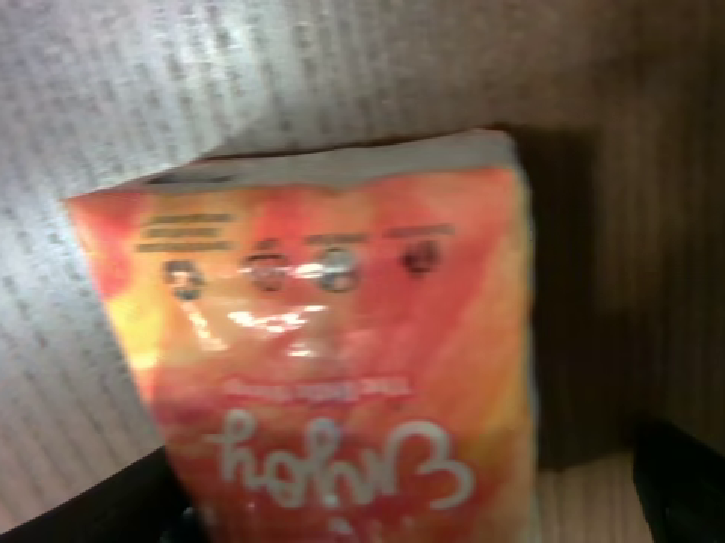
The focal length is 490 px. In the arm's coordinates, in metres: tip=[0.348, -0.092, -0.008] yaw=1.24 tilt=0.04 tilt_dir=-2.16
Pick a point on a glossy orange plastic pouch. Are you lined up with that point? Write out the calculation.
Glossy orange plastic pouch: pixel (325, 347)
Spot straight below the gripper: (430, 429)
Gap right in the picture ≈ -0.012 m
Gap up in the picture ≈ 0.037 m
Picture right, in the arm's axes = (cos(yaw), sin(yaw)) = (cos(1.24), sin(1.24)) = (0.325, 0.946)
Picture up, in the arm's axes = (-sin(yaw), cos(yaw)) = (-0.946, 0.325)
Move = gap right * picture right + gap up * picture up = -0.012 * (0.325, 0.946) + 0.037 * (-0.946, 0.325) = (-0.039, 0.001) m
New position = tip + move = (0.348, -0.092) + (-0.039, 0.001) = (0.309, -0.091) m
Length of the move = sqrt((-0.039)^2 + 0.001^2) = 0.039 m
Lined up (within 0.02 m)? 0.039 >= 0.02, so no
